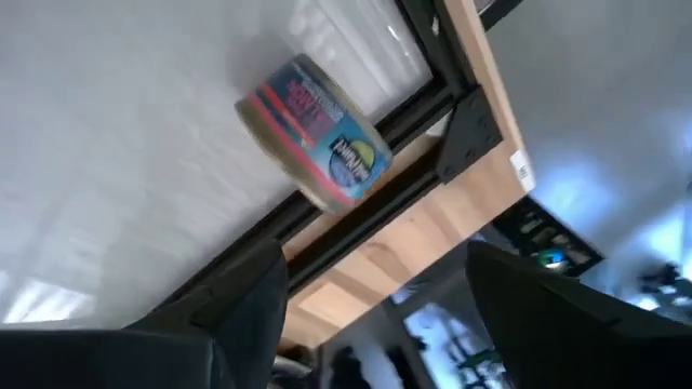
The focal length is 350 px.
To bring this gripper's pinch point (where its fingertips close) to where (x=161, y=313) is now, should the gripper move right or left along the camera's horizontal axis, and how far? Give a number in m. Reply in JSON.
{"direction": "left", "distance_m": 0.044}

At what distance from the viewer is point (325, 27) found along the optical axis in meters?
0.205

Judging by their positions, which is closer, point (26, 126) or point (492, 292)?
point (492, 292)

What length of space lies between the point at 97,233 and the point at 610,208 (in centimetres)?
239.8

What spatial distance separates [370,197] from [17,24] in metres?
0.237

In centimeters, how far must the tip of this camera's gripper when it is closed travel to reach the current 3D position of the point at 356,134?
7.5

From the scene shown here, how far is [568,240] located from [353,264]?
150.7 centimetres

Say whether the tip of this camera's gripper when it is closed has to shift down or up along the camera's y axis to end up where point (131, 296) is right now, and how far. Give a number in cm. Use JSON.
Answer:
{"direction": "down", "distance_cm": 6.5}

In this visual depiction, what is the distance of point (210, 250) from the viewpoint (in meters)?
0.279

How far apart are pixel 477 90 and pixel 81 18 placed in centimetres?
23.5

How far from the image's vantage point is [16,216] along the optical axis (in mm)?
214

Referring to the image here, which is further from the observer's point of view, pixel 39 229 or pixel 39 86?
pixel 39 229

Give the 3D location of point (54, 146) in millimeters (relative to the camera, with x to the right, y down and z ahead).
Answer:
(-170, -28, 197)

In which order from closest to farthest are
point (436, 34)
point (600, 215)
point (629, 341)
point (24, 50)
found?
point (629, 341), point (24, 50), point (436, 34), point (600, 215)

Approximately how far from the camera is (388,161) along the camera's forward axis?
186mm

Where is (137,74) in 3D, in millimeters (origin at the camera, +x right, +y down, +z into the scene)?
(-117, -66, 189)

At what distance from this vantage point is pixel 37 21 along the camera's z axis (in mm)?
163

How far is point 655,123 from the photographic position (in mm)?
1626

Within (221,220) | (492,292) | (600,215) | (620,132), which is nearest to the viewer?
(492,292)

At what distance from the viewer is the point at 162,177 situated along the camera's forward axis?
0.752ft

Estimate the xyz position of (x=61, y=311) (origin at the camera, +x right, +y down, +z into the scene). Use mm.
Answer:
(-227, 92, 268)

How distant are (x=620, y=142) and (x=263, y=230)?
1.927 metres

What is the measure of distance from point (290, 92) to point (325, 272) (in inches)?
8.29

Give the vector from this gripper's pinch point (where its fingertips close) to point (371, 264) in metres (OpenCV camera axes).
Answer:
(0.010, 0.052, 0.242)

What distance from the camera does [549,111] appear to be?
137.7 cm

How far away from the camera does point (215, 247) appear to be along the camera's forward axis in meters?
0.279
